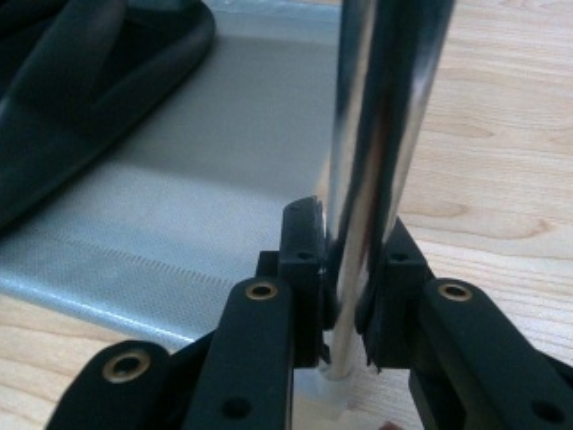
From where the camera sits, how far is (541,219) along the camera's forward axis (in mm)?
168

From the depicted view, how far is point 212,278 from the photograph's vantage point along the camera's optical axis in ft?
0.496

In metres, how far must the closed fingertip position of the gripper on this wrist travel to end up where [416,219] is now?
0.074

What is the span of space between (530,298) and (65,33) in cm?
22.7

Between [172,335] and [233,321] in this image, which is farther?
[172,335]

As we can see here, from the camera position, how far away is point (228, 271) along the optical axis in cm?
15.3

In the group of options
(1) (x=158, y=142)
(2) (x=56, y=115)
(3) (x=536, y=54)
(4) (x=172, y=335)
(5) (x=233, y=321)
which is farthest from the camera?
(3) (x=536, y=54)

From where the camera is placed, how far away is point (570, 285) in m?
0.147

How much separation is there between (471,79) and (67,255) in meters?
0.244

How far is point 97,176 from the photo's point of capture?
191mm

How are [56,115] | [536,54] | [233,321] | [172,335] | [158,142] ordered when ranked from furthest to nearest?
[536,54], [158,142], [56,115], [172,335], [233,321]

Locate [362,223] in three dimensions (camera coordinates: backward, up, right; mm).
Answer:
(-60, -1, 12)

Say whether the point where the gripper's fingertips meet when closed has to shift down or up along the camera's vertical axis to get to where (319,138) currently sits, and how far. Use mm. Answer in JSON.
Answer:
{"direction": "up", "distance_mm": 46}

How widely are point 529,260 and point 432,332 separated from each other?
0.115 metres

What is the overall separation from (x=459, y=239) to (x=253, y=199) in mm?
91

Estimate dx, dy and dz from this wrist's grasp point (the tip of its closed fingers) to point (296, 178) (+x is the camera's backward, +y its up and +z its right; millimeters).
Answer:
(-73, 24, -7)

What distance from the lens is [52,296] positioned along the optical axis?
0.148 metres

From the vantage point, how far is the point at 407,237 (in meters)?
0.085

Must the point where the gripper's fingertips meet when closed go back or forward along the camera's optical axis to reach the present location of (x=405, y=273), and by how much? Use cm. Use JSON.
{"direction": "back", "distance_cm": 3.8}

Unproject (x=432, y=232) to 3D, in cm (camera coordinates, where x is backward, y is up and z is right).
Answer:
(-16.6, -0.7, 6.3)

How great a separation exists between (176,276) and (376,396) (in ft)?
0.277

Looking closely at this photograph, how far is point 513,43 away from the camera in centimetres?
26.9

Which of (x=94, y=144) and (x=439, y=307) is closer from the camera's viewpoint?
(x=439, y=307)

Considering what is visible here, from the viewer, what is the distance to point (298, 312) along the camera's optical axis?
7.8cm

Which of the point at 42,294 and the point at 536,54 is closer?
the point at 42,294

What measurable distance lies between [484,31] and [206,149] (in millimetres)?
228

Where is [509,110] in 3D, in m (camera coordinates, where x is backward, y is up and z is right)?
(-0.220, 0.060, 0.129)
